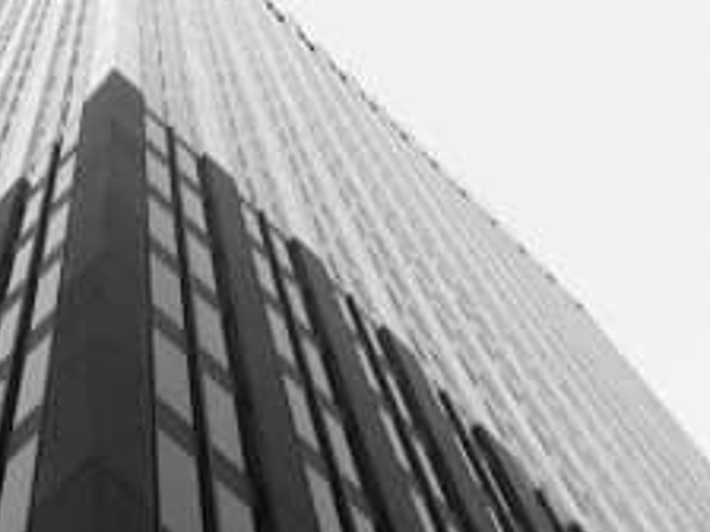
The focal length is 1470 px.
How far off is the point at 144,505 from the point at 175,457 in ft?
8.50

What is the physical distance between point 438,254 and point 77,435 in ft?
177

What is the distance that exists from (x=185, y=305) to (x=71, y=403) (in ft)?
24.9

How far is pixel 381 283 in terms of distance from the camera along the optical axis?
174ft

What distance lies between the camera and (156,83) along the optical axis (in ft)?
152

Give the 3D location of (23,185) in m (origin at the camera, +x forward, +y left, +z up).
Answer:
(36.33, 8.31, 2.03)

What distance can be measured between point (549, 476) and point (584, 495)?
4.30 m

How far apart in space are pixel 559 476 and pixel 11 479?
3435cm

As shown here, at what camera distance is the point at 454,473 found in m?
37.9

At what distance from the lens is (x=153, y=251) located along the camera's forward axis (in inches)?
1186

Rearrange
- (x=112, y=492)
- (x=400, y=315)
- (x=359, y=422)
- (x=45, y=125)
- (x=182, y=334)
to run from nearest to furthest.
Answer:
(x=112, y=492) < (x=182, y=334) < (x=359, y=422) < (x=45, y=125) < (x=400, y=315)

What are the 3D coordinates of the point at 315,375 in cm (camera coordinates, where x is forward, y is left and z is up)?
(3385, 93, -248)

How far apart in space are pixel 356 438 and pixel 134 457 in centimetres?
1175

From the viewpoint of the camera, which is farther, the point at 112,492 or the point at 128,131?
the point at 128,131

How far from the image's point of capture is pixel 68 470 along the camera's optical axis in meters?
20.1

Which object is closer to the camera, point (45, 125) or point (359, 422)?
point (359, 422)

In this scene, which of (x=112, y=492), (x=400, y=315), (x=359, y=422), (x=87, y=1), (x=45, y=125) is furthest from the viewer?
(x=87, y=1)

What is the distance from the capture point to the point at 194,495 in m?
21.9

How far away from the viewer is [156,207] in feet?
109

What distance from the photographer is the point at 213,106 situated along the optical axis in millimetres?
50089

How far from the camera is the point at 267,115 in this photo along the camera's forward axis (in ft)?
203

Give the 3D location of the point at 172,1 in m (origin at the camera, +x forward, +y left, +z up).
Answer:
(69.21, 8.62, 12.60)

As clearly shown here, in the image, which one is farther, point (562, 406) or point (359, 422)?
point (562, 406)
